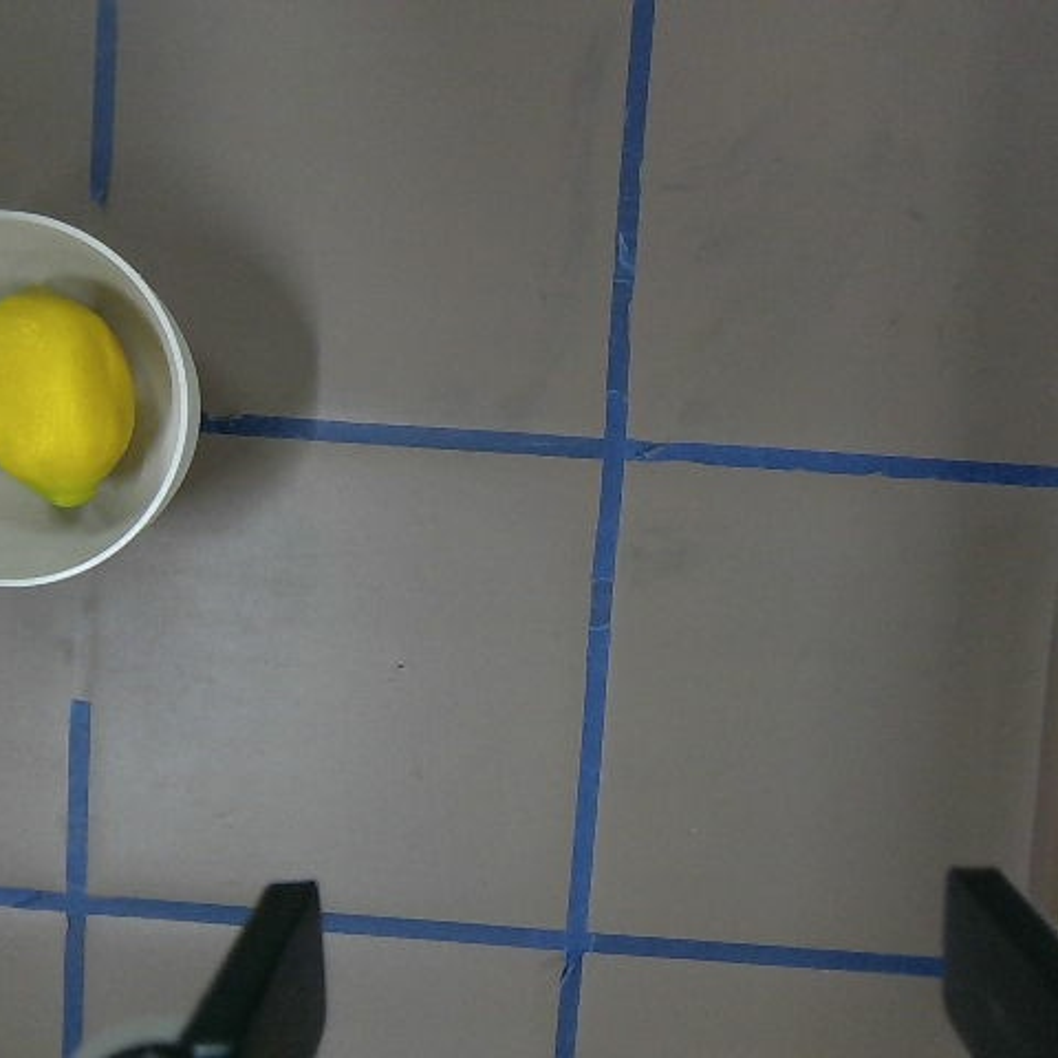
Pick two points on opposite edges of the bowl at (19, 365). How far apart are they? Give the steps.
Real size ~ 15.2 cm
Edges: (19, 212), (19, 585)
Size in the image = 585 - 212 = 373 px
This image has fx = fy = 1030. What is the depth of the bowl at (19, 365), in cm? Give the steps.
Depth = focal length * real size / size in the image = 1030 * 15.2 / 373 = 42.0 cm
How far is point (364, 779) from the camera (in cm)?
49.7
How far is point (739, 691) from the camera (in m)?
0.488
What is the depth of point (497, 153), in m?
0.468
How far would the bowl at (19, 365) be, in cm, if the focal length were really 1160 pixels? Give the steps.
Depth = focal length * real size / size in the image = 1160 * 15.2 / 373 = 47.3 cm
